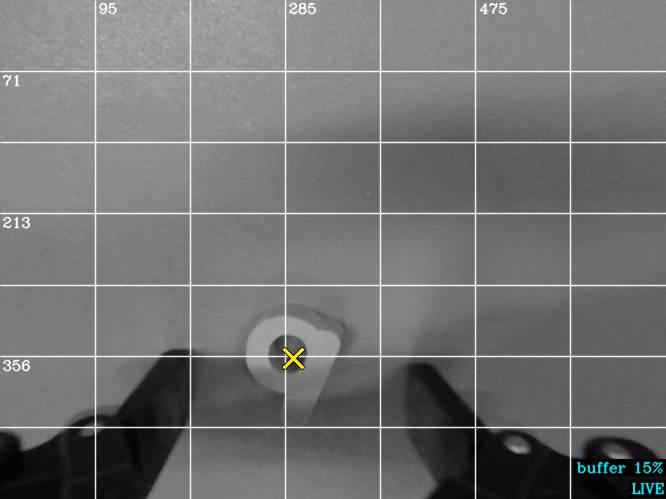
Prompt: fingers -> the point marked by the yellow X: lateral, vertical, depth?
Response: Roughly 0.002 m left, 0.014 m up and 0.017 m back.

